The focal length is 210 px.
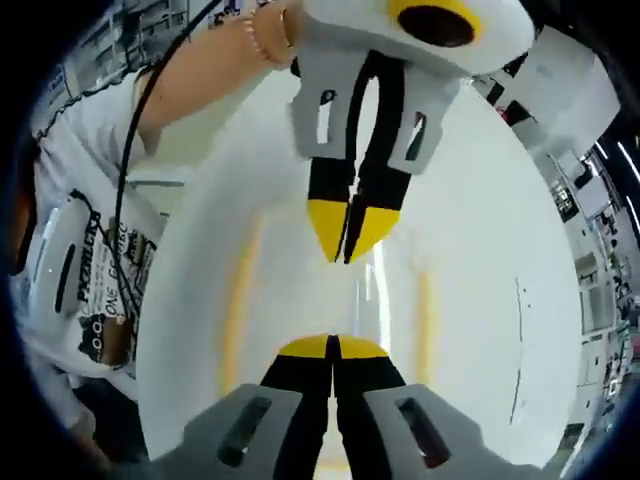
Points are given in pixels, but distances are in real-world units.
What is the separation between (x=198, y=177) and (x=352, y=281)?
11.40 inches

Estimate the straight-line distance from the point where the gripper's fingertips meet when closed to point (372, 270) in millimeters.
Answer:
117

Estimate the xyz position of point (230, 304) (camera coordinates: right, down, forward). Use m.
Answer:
(-0.106, 0.064, 0.196)

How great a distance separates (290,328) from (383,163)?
17.0cm

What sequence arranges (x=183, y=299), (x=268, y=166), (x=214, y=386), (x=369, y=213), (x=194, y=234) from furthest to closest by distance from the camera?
(x=268, y=166), (x=194, y=234), (x=183, y=299), (x=214, y=386), (x=369, y=213)

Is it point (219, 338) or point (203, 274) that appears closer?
point (219, 338)

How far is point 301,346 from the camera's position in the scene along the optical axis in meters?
0.09

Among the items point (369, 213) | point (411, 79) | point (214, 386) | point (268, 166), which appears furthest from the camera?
point (268, 166)

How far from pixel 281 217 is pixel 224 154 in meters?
0.19

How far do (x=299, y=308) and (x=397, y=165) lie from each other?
16.5cm

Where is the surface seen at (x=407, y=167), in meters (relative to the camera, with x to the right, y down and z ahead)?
(0.039, -0.039, 0.099)

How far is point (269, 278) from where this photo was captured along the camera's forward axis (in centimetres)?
21.8

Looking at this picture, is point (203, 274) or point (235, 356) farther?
point (203, 274)

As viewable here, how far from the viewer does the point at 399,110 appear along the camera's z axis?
0.08 meters

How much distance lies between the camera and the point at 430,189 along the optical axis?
0.32 m

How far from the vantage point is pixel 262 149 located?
1.097 ft

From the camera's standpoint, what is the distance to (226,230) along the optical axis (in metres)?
0.24

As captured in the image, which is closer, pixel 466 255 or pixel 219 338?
pixel 219 338

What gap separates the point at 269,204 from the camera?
0.27m

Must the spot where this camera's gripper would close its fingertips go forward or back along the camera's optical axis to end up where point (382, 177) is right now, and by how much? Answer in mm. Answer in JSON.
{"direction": "back", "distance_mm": 25}

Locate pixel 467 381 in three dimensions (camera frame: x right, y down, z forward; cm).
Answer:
(16.5, 16.8, 17.6)

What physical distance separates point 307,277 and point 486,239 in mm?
290

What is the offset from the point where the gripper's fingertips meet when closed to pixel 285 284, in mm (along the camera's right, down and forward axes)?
(-61, -12, 90)

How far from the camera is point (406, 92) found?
77mm

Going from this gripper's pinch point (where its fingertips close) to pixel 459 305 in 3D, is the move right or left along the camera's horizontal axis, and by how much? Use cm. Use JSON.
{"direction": "right", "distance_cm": 15.2}

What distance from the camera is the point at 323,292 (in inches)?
8.61
